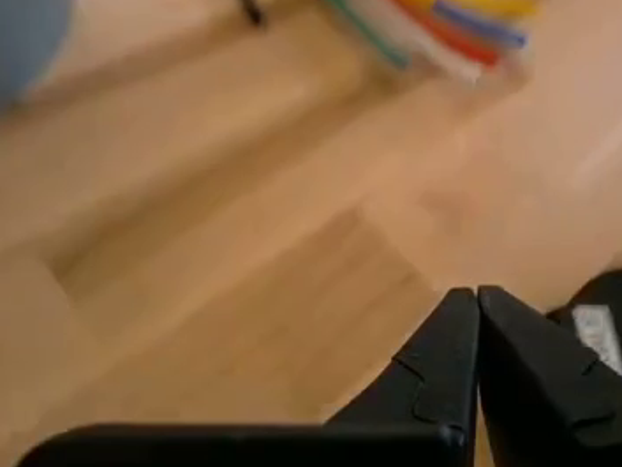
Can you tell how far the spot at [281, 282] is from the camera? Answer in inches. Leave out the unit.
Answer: 7
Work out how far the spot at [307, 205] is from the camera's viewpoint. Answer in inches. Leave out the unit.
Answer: 7
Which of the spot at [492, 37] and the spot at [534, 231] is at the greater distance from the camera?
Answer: spot at [492, 37]
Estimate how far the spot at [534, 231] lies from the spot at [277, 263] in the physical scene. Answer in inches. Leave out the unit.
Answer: 3
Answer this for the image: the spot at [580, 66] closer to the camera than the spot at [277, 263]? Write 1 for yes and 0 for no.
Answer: 0
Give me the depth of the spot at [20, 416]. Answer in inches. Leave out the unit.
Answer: 6
